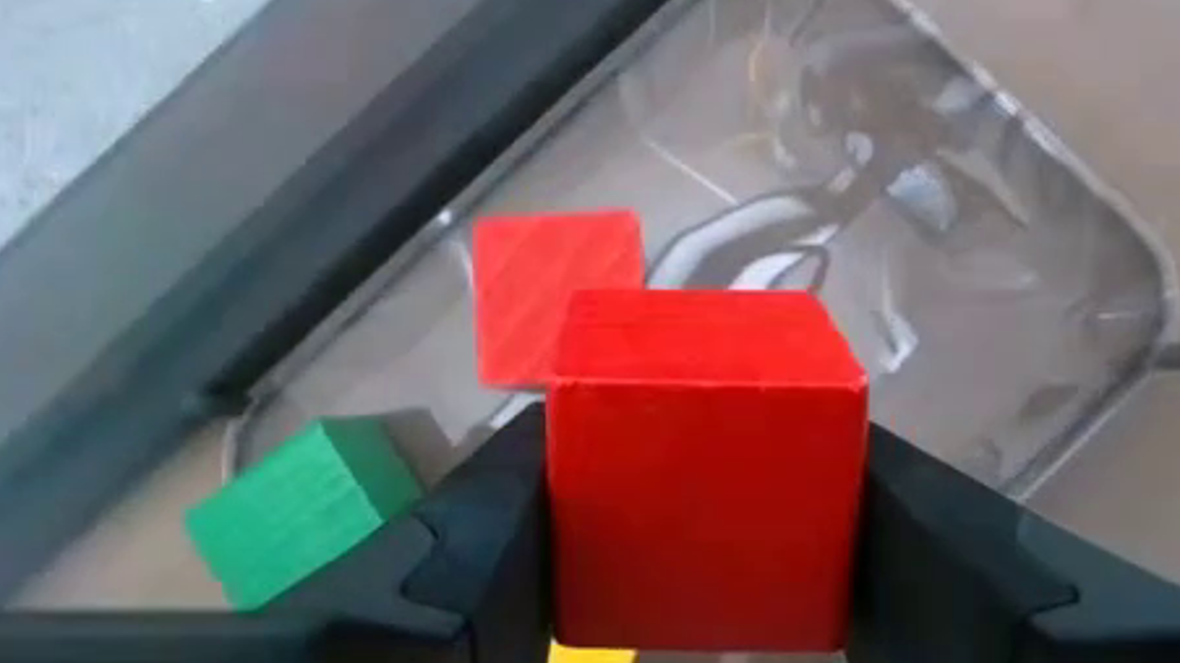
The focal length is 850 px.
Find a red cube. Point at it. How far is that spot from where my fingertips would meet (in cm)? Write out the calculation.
Where the fingertips would meet: pixel (683, 456), depth ≈ 11.0 cm
Red cube: pixel (695, 465), depth ≈ 7.9 cm
Ahead = object depth - fingertip depth = 7.9 - 11.0 = -3.1 cm
Right of the fingertips ≈ -0.2 cm
Down from the fingertips ≈ -0.4 cm
Straight-line distance = √(ahead² + right² + down²) = √((-3.1)² + (-0.2)² + (-0.4)²) = 3.1 cm
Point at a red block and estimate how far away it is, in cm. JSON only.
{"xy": [544, 288], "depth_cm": 14.2}
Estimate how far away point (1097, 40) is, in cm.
17.7
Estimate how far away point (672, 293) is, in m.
0.10
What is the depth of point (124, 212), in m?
0.16
